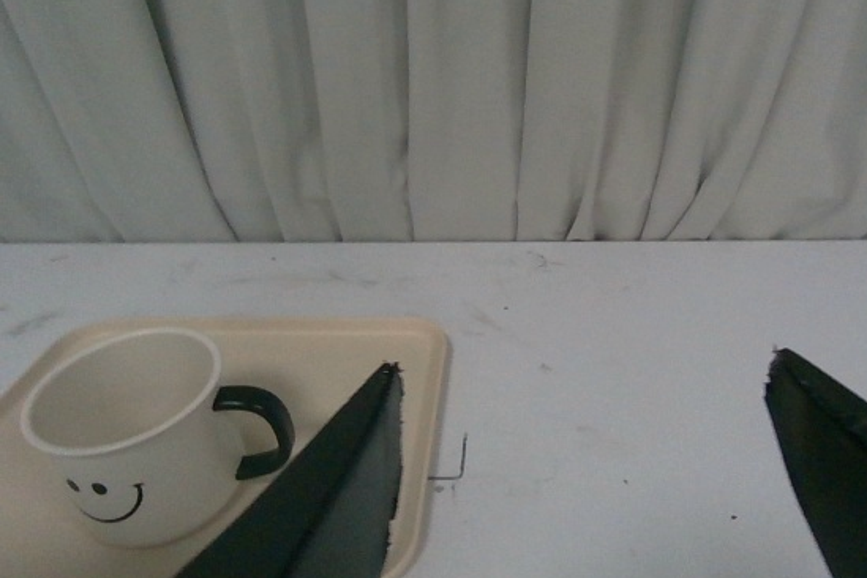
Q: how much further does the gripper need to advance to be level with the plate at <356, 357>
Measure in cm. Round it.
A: Roughly 30 cm
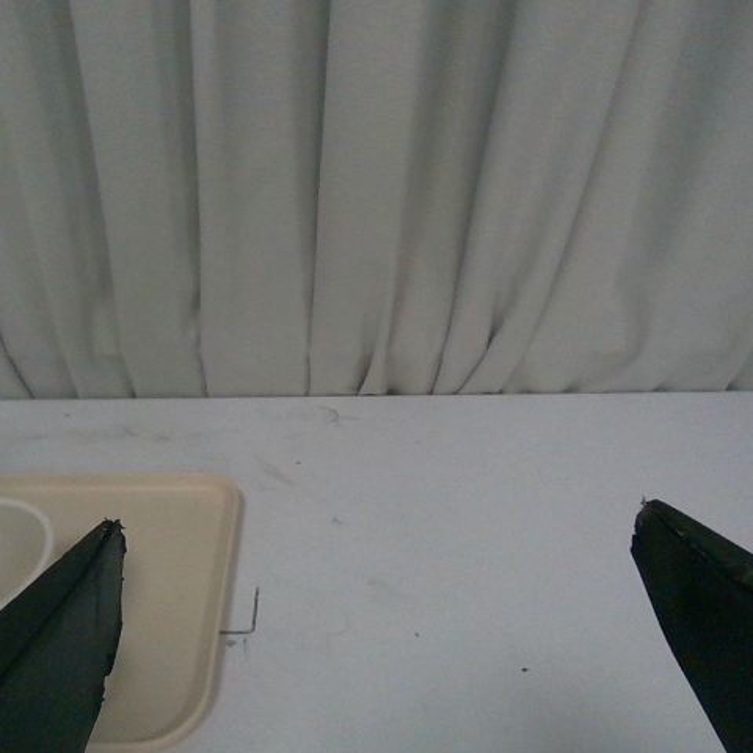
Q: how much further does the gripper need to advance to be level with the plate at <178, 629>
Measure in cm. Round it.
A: Roughly 18 cm
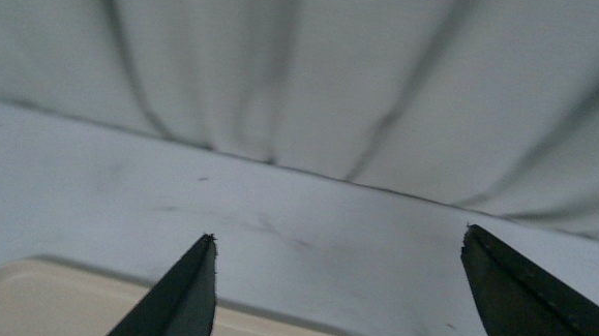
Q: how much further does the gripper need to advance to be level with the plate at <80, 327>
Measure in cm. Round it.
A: Roughly 11 cm
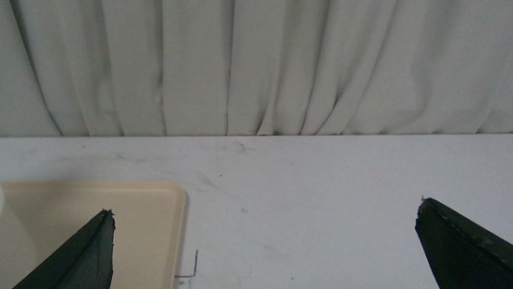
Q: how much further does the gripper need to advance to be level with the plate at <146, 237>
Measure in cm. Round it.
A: Roughly 24 cm
